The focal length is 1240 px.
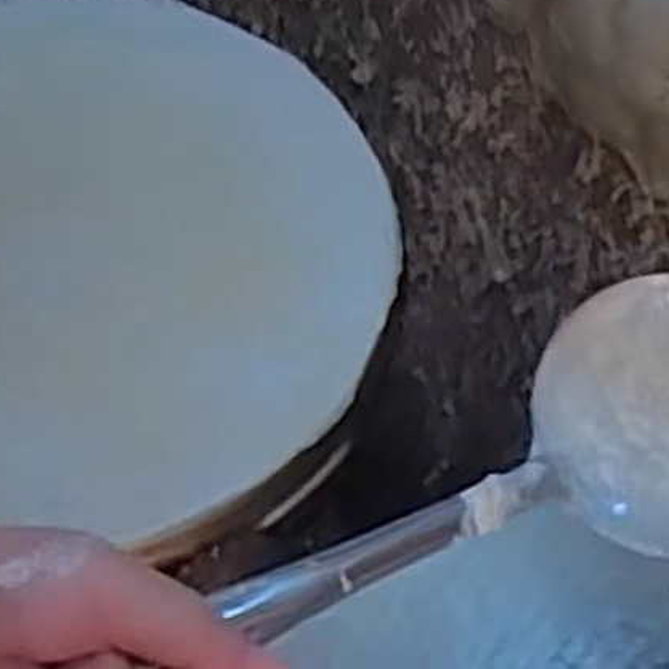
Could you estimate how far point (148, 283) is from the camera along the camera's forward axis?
715mm

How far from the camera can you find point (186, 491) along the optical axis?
0.63 metres

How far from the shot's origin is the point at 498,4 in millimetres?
814

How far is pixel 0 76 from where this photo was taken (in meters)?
0.78

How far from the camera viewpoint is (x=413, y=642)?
1.915 feet

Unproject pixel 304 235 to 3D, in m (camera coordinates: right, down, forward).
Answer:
(-0.017, -0.058, 0.719)

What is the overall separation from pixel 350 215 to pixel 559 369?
0.916 ft

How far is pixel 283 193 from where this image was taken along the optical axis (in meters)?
0.73

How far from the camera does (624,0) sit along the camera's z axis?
0.72 meters

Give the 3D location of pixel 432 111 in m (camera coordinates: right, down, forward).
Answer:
(0.076, -0.174, 0.954)

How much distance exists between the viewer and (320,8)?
99.7 cm

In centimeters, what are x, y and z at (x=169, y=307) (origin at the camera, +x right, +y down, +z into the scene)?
(-9.3, -1.6, 70.5)

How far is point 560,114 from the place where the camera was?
85.0cm

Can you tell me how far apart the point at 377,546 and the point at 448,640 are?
0.20 m
